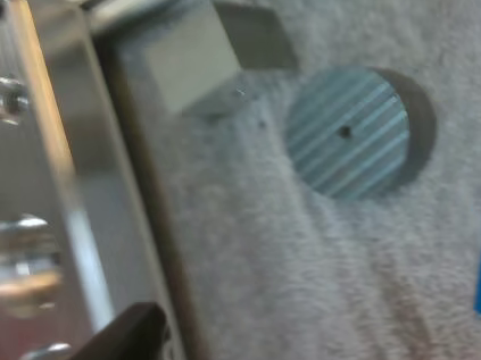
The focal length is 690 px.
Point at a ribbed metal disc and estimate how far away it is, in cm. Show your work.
Location: (362, 123)
Edge pixels: (287, 132), (433, 132)
Span in pixels = 433 - 287 = 146 px
Real span ≈ 5.4 cm
Distance from the camera = focal length × real span / span in pixels = 690 × 5.4 / 146 = 25.5 cm
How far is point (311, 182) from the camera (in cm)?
25.3
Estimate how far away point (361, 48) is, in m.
0.275
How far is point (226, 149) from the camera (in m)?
0.301
